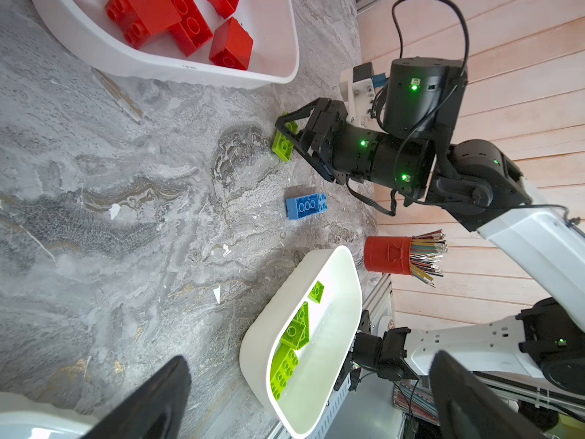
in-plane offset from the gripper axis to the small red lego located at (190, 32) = Left by 113 millimeters, up by 140 millimeters.
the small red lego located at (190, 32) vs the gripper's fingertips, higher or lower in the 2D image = Higher.
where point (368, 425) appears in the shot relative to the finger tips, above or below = Below.
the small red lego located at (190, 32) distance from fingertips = 298 millimeters.
